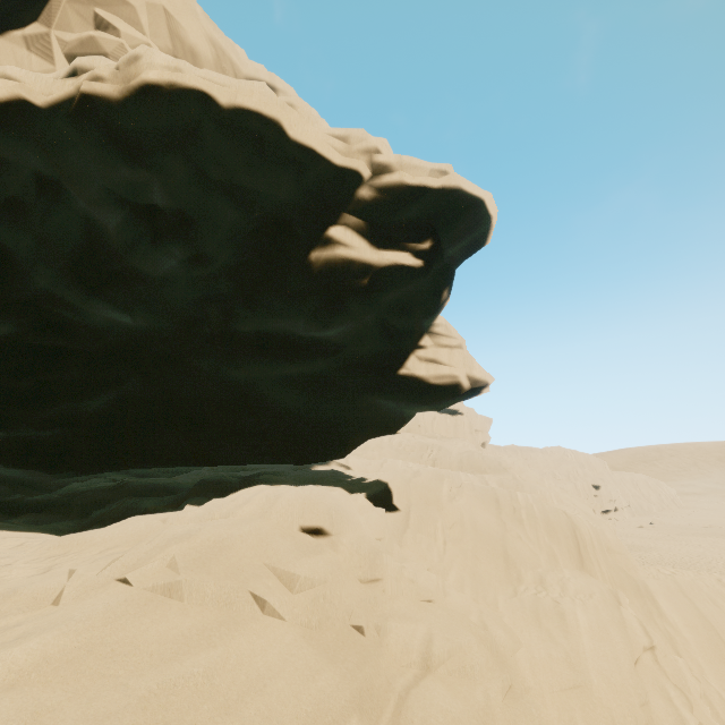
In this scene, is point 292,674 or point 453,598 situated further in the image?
point 453,598

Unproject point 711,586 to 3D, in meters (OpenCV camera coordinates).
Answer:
(13.87, 8.88, 14.38)

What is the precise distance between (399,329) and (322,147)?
4.68 metres

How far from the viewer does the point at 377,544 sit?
23.8 feet

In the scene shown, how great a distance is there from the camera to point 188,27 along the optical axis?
69.9 ft

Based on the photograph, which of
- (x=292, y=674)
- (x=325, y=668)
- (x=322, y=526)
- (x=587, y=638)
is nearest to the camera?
(x=292, y=674)

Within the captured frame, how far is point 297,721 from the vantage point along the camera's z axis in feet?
11.4

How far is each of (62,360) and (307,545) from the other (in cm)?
784

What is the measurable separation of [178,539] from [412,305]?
23.4 ft

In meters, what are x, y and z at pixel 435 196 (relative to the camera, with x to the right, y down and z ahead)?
(1.73, -3.93, 8.59)

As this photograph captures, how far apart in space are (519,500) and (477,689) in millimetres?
11403

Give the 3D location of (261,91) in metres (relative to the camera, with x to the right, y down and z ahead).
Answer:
(-2.03, -5.43, 7.25)

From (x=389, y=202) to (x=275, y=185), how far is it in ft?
8.42

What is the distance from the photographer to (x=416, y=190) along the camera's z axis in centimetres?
839

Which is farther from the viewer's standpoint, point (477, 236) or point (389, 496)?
point (389, 496)

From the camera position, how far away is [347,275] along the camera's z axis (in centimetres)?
848

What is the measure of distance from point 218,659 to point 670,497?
95906 mm

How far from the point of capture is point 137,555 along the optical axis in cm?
472

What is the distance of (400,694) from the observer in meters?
4.55

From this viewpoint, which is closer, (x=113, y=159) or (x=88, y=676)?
(x=88, y=676)

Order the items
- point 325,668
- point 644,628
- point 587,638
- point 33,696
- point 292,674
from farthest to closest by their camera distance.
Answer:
point 644,628 > point 587,638 > point 325,668 > point 292,674 > point 33,696

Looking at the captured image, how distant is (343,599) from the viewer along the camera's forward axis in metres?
5.56

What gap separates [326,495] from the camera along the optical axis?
7.52 metres
